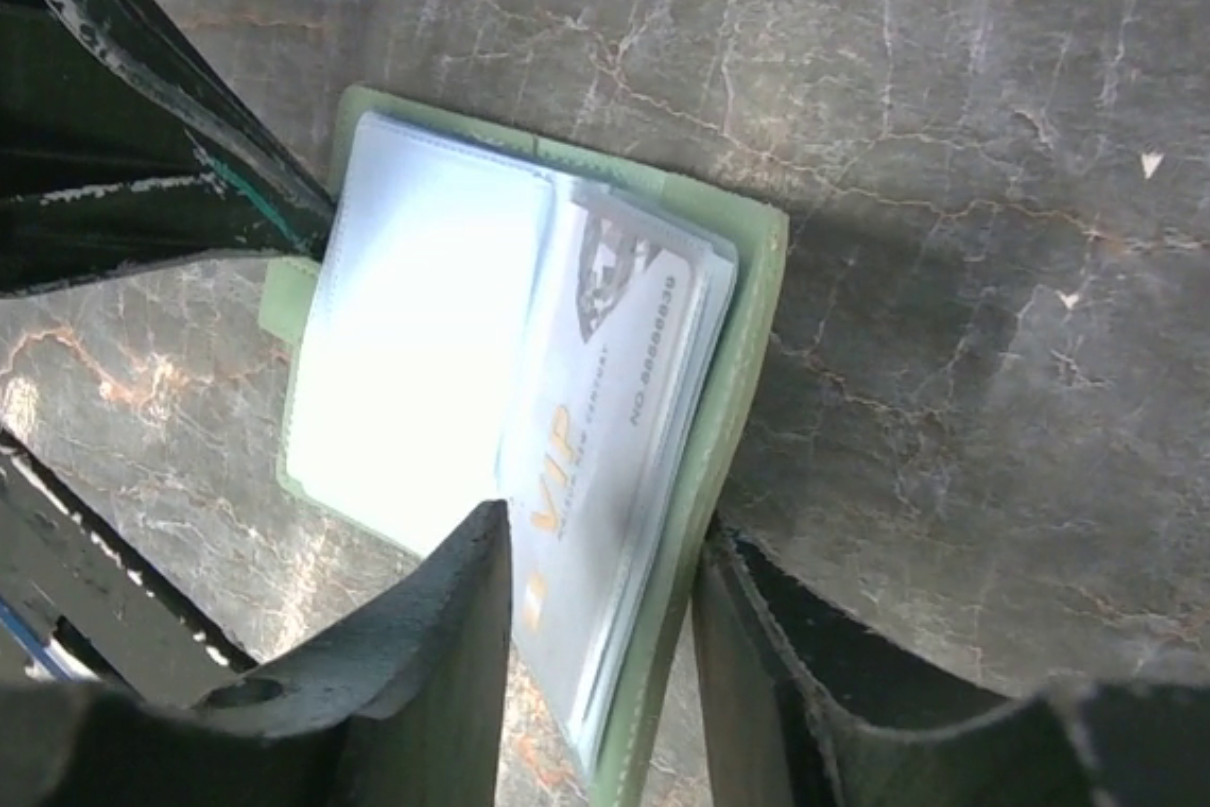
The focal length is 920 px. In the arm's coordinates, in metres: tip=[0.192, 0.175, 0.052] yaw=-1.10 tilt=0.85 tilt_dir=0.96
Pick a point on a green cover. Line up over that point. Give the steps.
Green cover: pixel (756, 226)
Going straight down, the gripper lands at: (607, 515)
Offset right in the picture: about 0.020 m
Offset up in the picture: about 0.047 m
Picture right, in the arm's axes = (cos(yaw), sin(yaw)) = (cos(-1.10), sin(-1.10)) = (0.454, -0.891)
Picture up, in the arm's axes = (-sin(yaw), cos(yaw)) = (0.891, 0.454)
Move = offset right * picture right + offset up * picture up = 0.020 * (0.454, -0.891) + 0.047 * (0.891, 0.454) = (0.051, 0.004) m
New position = tip + move = (0.192, 0.175) + (0.051, 0.004) = (0.243, 0.179) m
Distance to move = sqrt(0.051^2 + 0.004^2) = 0.051 m
Lined up before the move (within 0.02 m)? 0.051 >= 0.02, so no
